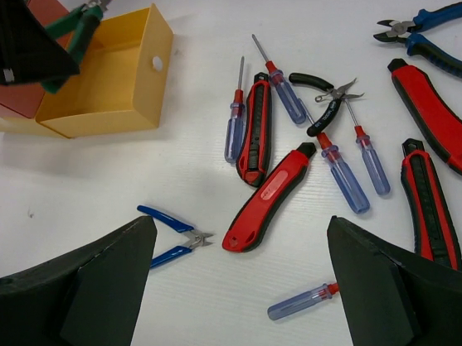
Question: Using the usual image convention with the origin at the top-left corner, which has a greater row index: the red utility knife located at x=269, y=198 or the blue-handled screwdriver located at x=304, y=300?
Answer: the blue-handled screwdriver

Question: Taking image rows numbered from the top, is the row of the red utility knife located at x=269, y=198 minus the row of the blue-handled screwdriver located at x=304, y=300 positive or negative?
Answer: negative

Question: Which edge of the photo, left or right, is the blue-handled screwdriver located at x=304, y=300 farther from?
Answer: left

